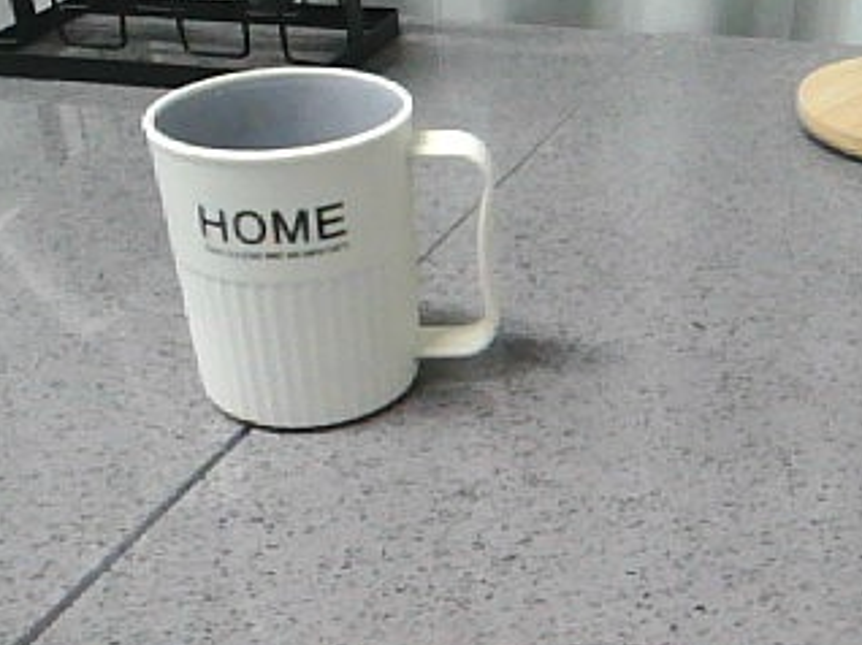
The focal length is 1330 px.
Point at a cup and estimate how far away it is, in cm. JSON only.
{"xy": [285, 166], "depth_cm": 38.4}
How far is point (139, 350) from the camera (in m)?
0.489
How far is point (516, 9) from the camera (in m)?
0.842
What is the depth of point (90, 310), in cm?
51.8
